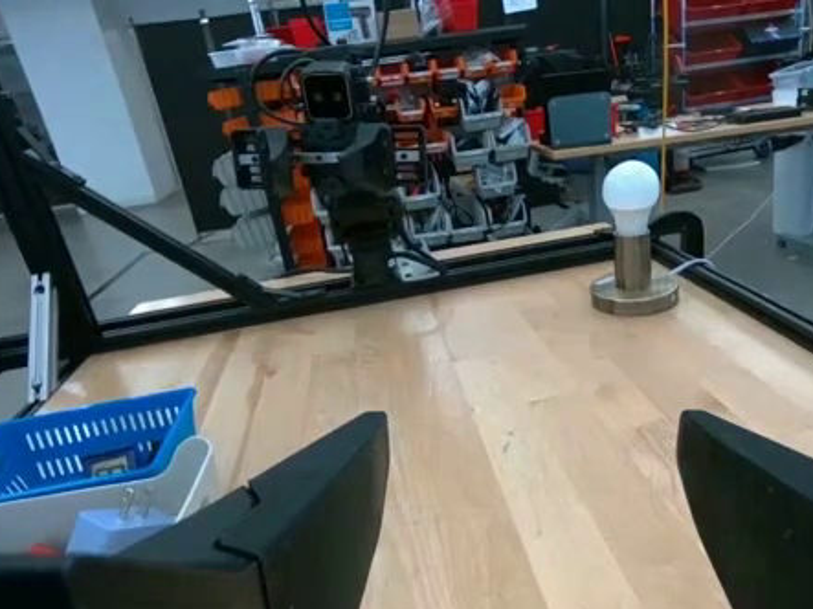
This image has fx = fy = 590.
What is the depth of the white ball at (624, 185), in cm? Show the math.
True span ≈ 5.4 cm
Endpoints: (604, 185), (657, 185)
Apparent span = 657 - 604 = 53 px
Distance from the camera = focal length · true span / apparent span = 590 · 5.4 / 53 = 60.1 cm
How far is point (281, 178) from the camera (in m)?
0.538
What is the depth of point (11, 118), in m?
0.618
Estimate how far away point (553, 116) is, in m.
2.269
